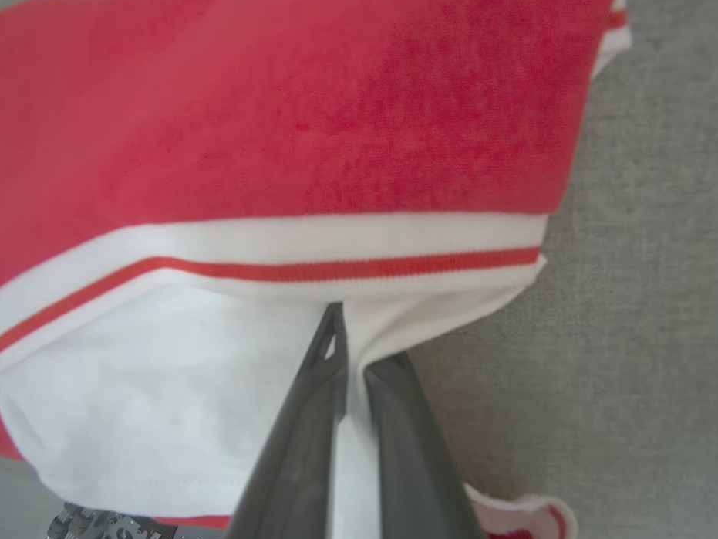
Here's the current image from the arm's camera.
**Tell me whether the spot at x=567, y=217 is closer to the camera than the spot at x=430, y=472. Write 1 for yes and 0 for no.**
0

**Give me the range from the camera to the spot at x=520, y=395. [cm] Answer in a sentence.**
The camera is 9.5 centimeters from the spot at x=520, y=395.

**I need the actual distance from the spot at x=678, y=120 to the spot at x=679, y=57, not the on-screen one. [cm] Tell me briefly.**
1.2 centimeters

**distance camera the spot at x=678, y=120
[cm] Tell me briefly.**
Around 7.2 centimeters.

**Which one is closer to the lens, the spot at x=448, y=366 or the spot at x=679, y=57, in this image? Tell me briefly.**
the spot at x=679, y=57

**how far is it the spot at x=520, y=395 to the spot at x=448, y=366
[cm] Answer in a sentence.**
That's roughly 1.9 centimeters.

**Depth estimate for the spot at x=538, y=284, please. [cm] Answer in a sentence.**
The depth is 8.6 centimeters.

